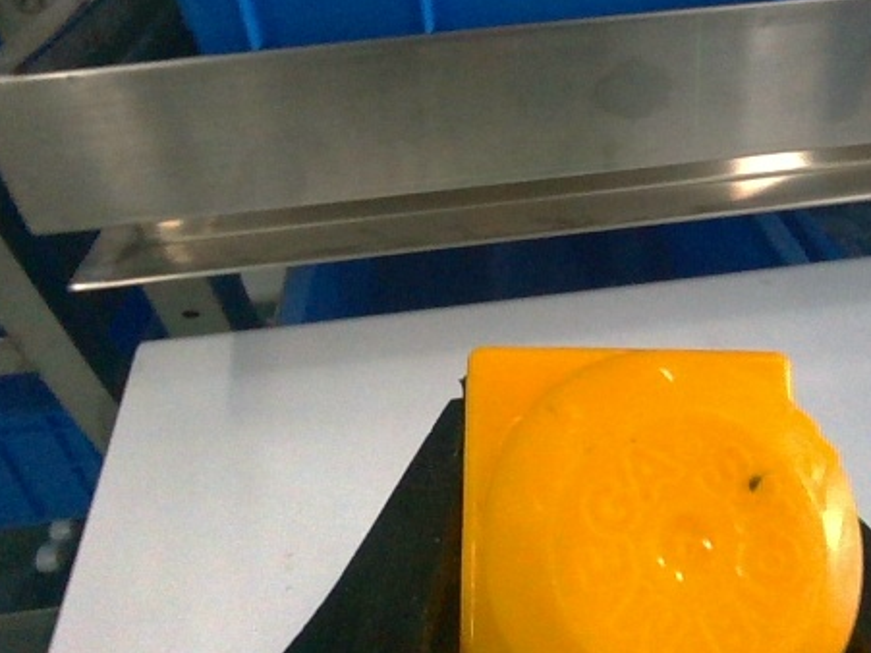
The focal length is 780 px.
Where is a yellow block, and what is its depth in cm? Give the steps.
Location: (659, 532)
Endpoints: (464, 525), (858, 525)
Span in the image = 858 - 464 = 394 px
Physical span ≈ 3.3 cm
Depth = focal length * physical span / span in the image = 780 * 3.3 / 394 = 6.5 cm
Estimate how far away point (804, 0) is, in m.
0.298
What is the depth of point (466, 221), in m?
0.350
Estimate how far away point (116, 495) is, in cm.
36.1
